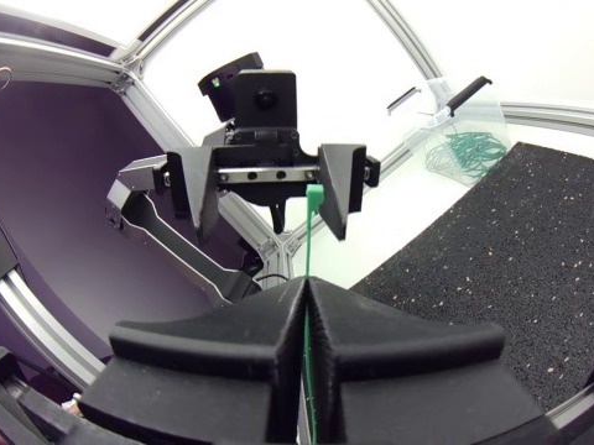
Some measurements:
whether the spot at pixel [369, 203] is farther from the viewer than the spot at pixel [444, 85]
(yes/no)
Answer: yes
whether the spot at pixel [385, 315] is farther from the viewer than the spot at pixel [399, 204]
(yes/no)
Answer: no
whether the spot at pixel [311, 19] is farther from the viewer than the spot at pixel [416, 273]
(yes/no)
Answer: yes
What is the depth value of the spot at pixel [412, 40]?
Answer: approximately 0.657 m
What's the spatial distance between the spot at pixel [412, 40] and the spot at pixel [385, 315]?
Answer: approximately 0.883 m
